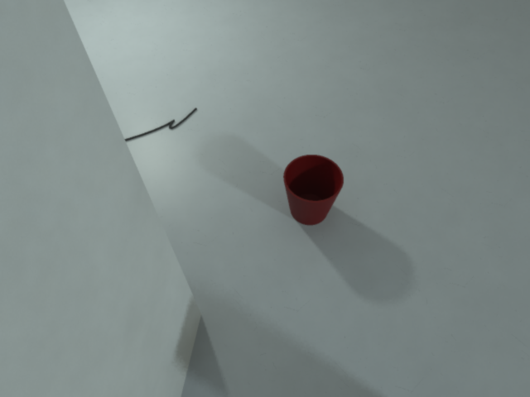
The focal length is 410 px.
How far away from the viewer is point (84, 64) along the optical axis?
22.1 centimetres

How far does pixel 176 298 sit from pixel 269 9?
2.720 feet

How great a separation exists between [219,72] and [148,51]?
0.607 ft

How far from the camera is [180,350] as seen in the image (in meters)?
0.496

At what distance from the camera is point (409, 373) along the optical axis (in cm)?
54.1

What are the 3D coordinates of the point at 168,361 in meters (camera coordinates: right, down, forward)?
(-0.108, 0.181, 0.452)

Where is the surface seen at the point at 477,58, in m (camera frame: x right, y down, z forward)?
(0.476, -0.314, 0.908)

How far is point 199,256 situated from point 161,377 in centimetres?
23.1

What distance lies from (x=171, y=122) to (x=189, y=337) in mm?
435

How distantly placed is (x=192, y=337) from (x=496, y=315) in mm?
433

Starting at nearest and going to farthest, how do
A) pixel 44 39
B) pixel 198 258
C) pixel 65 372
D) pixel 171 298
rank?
pixel 44 39, pixel 65 372, pixel 171 298, pixel 198 258

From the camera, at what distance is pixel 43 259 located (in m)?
0.207

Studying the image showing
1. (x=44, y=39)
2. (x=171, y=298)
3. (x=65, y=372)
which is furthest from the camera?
(x=171, y=298)

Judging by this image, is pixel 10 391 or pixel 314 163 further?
pixel 314 163

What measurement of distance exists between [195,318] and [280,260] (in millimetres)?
159

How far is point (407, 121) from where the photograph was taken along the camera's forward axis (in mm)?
800

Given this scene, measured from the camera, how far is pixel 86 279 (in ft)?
0.826

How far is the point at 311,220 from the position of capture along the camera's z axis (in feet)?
2.136

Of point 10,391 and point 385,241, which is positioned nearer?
point 10,391

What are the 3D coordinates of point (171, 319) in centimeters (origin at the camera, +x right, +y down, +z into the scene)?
(-10.2, 13.2, 44.2)

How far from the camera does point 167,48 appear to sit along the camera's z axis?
941mm

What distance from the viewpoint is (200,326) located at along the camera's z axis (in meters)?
0.580
